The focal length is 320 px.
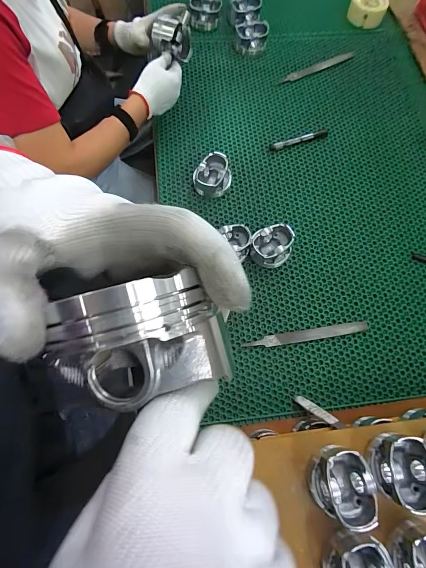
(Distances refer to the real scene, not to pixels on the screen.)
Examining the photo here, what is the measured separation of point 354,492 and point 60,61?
0.822m

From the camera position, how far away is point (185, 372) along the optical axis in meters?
0.127

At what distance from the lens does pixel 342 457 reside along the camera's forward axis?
16.70 inches

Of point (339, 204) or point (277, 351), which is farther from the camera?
point (339, 204)

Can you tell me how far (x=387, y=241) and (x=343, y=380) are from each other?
0.994 feet

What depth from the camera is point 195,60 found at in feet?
2.621

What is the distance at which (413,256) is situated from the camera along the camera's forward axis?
651 mm

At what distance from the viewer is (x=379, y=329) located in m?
0.605

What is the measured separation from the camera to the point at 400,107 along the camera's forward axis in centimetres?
76.8

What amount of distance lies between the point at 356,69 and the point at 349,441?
2.816ft

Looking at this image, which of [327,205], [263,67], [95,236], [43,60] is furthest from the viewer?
[263,67]

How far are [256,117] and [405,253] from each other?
18.12 inches

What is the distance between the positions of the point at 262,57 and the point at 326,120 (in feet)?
0.796

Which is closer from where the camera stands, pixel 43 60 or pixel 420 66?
pixel 43 60

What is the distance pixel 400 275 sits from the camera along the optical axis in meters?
0.637

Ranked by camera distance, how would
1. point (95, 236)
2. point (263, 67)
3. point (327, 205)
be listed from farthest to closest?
point (263, 67) → point (327, 205) → point (95, 236)

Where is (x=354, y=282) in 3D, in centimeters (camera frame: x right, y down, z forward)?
(28.0, -0.5, 63.3)

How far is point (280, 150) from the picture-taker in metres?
0.722

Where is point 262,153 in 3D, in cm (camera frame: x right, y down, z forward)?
(11.5, -30.0, 73.0)

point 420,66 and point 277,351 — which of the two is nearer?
point 277,351

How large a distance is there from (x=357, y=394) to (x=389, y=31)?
94.7 centimetres

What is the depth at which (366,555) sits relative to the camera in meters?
0.387

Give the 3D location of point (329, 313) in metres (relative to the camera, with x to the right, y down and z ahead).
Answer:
(0.222, 0.055, 0.614)
